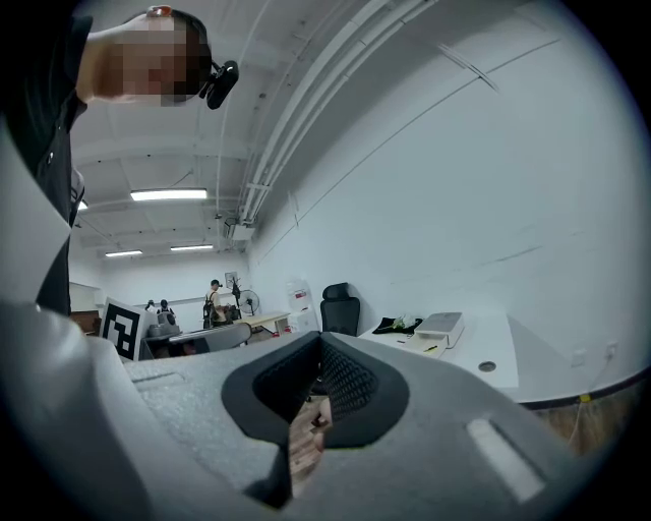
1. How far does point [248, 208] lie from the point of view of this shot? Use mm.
2484 mm
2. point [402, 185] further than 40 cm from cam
Yes
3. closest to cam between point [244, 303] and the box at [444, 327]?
The box at [444, 327]
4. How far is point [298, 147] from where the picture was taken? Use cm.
202.8 cm
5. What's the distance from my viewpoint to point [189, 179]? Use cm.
216.3 cm
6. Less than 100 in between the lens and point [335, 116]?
Yes
